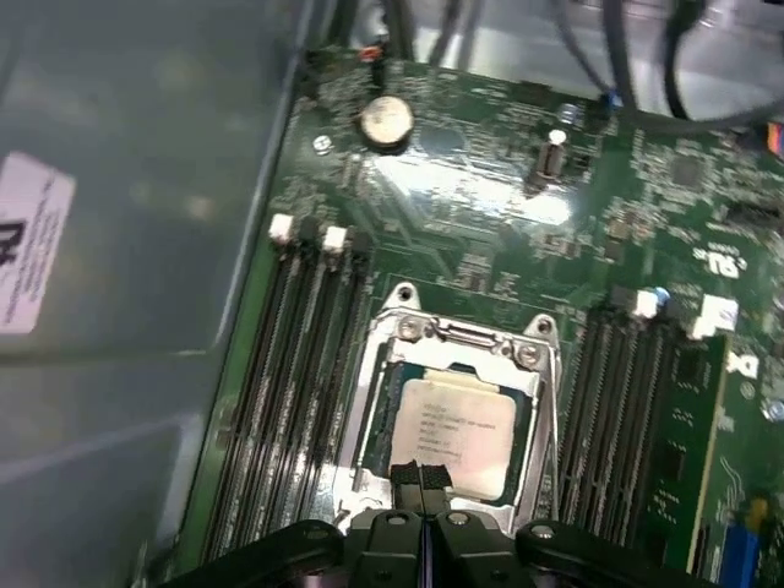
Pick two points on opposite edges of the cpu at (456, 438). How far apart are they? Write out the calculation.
True span ≈ 4.4 cm
Edges: (395, 426), (511, 450)
Apparent span = √((511 − 395)² + (450 − 426)²) = 118 px
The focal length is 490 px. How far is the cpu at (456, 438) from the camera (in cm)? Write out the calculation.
Depth = focal length × true span / apparent span = 490 × 4.4 / 118 = 18.3 cm
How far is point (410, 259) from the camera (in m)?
0.195
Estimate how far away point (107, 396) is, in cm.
12.2
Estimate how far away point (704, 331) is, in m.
0.169
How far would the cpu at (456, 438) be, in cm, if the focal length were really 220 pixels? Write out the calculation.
Depth = focal length × true span / apparent span = 220 × 4.4 / 118 = 8.2 cm
